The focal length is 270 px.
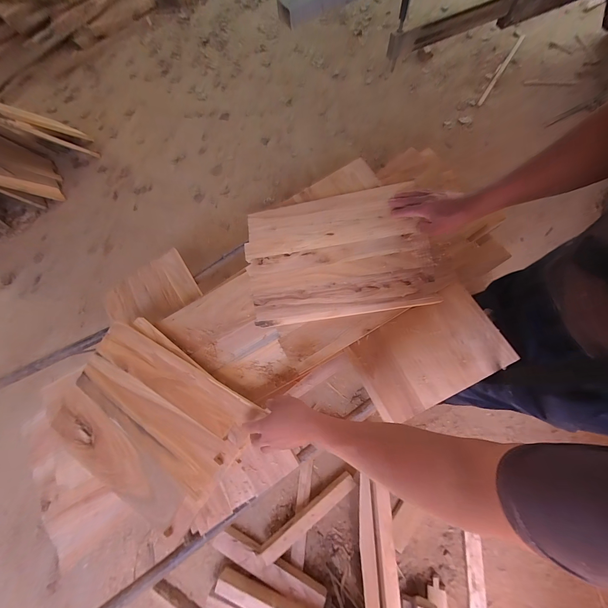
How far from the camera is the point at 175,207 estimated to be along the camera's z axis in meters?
1.52

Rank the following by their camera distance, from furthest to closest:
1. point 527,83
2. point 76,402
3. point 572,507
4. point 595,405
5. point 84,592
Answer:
point 527,83
point 84,592
point 76,402
point 595,405
point 572,507

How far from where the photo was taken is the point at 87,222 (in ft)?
4.97

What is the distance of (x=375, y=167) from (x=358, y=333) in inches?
54.07

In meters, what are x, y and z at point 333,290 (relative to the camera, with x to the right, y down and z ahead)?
(0.067, -0.030, 0.596)

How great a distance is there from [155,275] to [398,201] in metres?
0.74

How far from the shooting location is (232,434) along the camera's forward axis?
558 mm

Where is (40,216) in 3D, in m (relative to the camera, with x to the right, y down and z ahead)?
(-1.491, -0.498, 1.514)

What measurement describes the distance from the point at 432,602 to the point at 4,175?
2633 millimetres

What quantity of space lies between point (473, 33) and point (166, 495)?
2.68 meters

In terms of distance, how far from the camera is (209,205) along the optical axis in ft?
4.97

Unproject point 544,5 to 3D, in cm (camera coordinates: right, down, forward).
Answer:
(114.4, -142.4, 127.3)

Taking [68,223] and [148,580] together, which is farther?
[68,223]

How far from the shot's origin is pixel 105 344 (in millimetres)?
641

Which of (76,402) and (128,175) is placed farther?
(128,175)

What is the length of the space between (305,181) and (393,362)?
1.33m

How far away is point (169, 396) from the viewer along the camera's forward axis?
1.925 feet

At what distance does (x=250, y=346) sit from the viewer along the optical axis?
637 millimetres

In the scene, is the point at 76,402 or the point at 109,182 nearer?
the point at 76,402

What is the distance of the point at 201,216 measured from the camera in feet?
4.93

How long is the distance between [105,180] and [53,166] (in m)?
0.35

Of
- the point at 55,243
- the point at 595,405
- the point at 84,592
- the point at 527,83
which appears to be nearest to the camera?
the point at 595,405

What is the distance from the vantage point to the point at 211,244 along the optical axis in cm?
150.9
